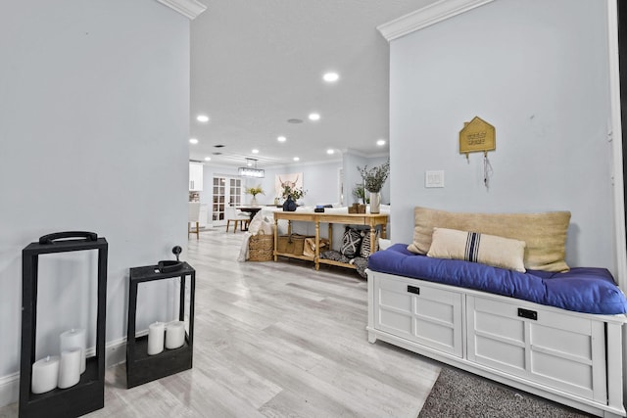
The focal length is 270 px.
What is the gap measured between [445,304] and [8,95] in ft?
8.04

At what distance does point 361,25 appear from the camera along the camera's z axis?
2.22 m

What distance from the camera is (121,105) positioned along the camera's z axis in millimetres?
1624

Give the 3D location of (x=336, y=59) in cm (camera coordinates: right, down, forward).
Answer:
(23, -151, 275)

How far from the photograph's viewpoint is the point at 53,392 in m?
1.20

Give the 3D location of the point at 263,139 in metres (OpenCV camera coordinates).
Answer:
(-1.17, -1.61, 6.30)

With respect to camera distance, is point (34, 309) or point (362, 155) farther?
point (362, 155)

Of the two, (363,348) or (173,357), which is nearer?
(173,357)

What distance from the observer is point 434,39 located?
6.93 feet

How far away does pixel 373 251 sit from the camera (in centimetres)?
355

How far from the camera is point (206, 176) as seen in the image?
986 cm

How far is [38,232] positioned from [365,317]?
86.4 inches

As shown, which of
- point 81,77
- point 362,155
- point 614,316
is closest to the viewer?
point 614,316

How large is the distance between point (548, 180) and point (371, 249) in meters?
2.09

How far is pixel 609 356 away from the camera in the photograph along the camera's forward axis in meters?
1.16

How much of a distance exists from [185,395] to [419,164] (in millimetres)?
2121

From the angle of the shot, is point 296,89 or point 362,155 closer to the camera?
point 296,89

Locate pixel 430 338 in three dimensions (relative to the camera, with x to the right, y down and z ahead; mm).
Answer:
(700, 773, 1631)

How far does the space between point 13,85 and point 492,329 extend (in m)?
2.65

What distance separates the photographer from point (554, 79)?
1664mm

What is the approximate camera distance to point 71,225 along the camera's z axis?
1.46 meters

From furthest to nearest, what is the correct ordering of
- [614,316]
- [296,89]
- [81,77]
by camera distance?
[296,89]
[81,77]
[614,316]

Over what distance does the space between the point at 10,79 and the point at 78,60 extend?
0.32 metres
